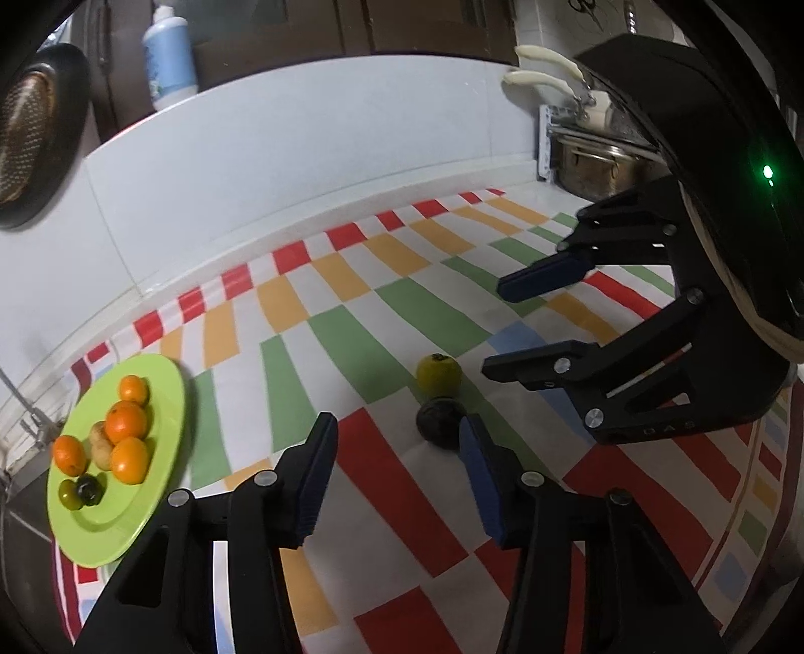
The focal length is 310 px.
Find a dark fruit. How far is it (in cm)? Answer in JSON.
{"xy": [439, 416], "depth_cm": 15.8}
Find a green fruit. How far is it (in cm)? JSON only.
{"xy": [439, 376], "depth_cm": 18.0}
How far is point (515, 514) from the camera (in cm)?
6.6
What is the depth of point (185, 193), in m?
0.264
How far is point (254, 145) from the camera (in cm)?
27.9
